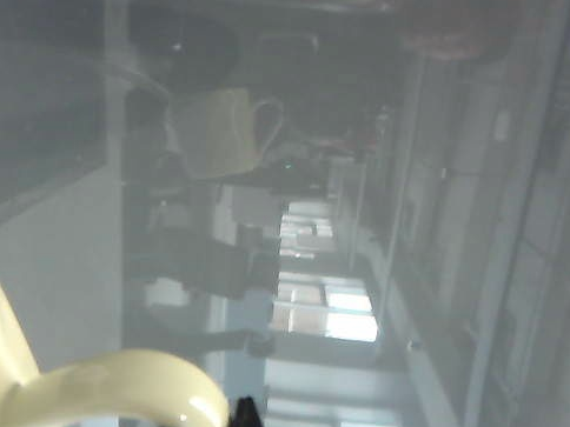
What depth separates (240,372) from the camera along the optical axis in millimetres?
417

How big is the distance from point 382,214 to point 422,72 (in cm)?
9.6

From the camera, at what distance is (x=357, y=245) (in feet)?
1.240

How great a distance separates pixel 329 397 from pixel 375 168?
18.8 centimetres

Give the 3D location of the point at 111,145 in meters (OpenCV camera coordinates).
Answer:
(-0.117, -0.046, 0.357)

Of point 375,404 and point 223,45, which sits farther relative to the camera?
point 375,404

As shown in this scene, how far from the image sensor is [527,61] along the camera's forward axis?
1.049ft

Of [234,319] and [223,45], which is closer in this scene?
[223,45]

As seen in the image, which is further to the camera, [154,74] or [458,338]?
[458,338]

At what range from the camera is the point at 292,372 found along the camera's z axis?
0.417m

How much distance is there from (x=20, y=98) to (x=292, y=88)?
17.8cm

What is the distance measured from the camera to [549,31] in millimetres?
313

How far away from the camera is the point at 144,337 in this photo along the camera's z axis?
0.405m

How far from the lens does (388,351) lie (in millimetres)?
407

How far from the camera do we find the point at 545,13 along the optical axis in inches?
12.19

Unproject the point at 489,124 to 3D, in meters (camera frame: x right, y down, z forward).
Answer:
(0.126, -0.055, 0.336)

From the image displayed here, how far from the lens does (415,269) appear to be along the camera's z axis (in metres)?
0.379

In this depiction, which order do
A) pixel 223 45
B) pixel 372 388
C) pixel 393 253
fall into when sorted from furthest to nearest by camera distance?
pixel 372 388
pixel 393 253
pixel 223 45

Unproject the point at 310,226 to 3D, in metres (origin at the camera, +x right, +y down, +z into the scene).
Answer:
(0.018, 0.009, 0.374)

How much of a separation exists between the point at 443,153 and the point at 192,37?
0.175 meters

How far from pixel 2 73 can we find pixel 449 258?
319 mm

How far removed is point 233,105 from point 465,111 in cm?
14.5

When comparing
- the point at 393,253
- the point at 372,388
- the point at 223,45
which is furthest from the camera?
the point at 372,388
